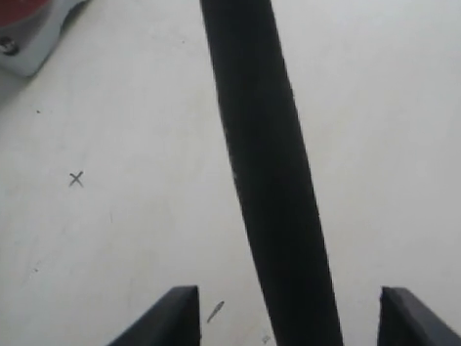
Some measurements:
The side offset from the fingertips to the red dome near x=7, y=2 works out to 13.5 centimeters to the left.
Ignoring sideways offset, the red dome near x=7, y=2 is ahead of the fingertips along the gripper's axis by 14.7 centimeters.
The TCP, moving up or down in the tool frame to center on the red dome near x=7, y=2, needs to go 7.6 centimeters up.
